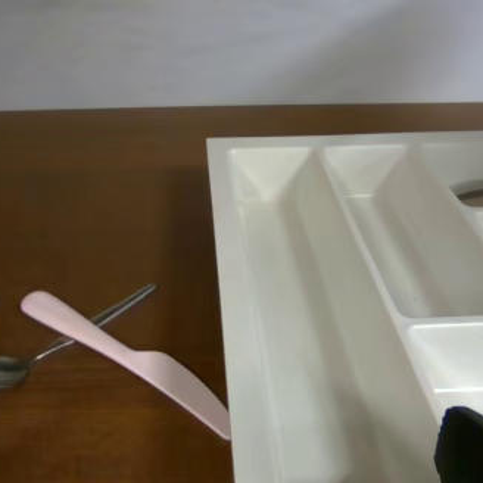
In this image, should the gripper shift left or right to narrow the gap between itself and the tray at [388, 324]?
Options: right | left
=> right
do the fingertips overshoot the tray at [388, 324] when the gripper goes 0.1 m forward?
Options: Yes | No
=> No
